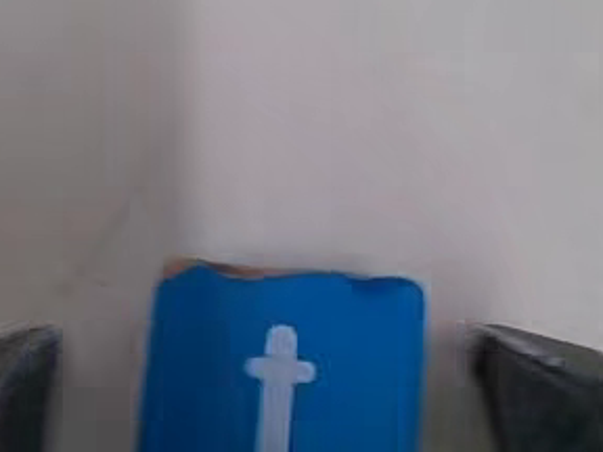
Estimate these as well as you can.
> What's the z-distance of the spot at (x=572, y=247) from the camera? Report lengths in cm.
Approx. 11.2 cm
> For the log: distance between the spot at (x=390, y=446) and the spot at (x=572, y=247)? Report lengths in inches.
Approx. 1.5 in
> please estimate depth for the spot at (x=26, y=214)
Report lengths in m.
Approx. 0.103 m
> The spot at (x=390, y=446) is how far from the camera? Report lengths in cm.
Approx. 9.4 cm
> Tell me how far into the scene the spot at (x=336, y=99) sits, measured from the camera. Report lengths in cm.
Approx. 11.5 cm
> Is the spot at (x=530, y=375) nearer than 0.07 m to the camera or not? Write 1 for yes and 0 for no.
0
